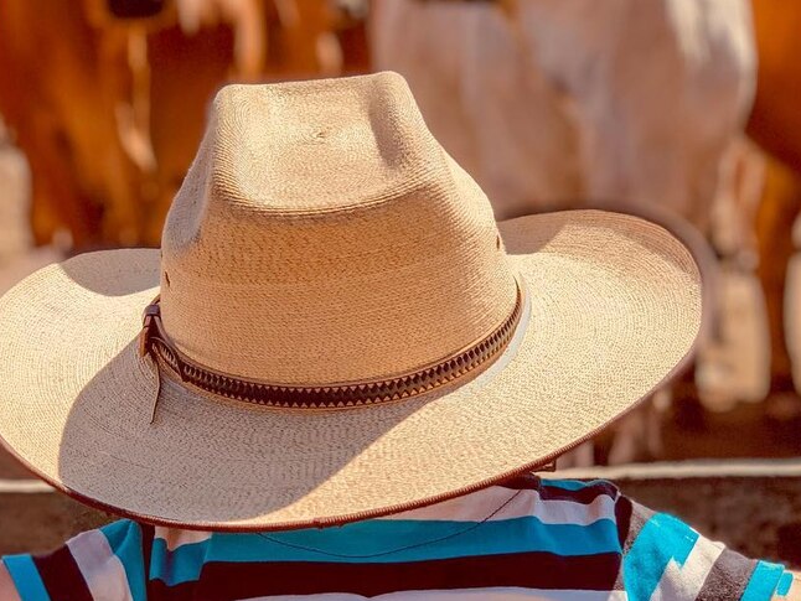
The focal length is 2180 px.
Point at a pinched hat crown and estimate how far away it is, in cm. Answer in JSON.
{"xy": [327, 239], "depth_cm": 104.2}
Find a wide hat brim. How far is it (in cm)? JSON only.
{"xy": [331, 454], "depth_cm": 104.5}
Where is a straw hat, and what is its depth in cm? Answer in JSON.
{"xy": [331, 326], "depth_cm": 106.1}
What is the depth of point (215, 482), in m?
1.041
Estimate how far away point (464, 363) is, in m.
1.079
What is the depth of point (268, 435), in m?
1.062
